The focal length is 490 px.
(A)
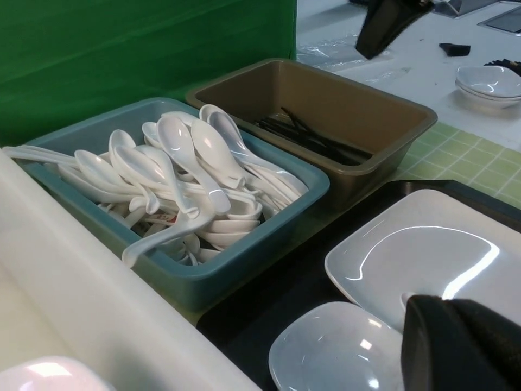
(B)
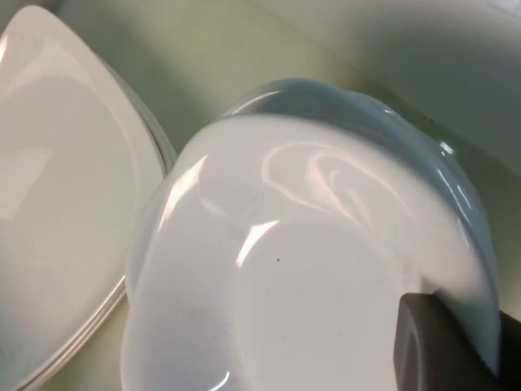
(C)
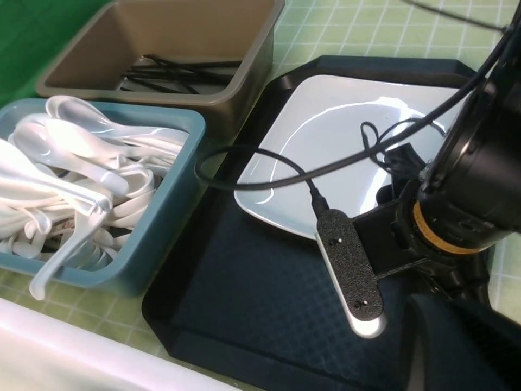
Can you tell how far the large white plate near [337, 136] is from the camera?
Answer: 0.594 metres
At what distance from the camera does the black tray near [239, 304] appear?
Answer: 0.481 metres
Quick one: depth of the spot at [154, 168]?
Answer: 0.549 metres
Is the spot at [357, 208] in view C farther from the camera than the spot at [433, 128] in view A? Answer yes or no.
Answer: no
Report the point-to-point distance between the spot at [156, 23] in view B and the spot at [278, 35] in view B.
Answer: 0.115 metres
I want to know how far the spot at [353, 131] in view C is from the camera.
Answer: 0.593 metres
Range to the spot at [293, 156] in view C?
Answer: 0.587 metres
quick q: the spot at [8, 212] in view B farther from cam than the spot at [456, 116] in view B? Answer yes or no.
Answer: yes
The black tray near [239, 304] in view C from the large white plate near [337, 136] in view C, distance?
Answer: 0.240 metres
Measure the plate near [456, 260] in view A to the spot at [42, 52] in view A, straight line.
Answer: 0.545 metres
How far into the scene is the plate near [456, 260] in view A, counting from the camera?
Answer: 0.573 metres
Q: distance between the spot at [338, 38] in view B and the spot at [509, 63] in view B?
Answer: 0.103 metres
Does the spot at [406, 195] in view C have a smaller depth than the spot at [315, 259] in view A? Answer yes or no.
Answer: yes
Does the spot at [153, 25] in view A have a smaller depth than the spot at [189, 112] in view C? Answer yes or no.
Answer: no
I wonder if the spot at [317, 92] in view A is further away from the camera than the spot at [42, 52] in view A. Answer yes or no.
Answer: yes
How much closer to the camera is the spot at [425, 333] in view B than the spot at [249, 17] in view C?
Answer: 0.620 metres
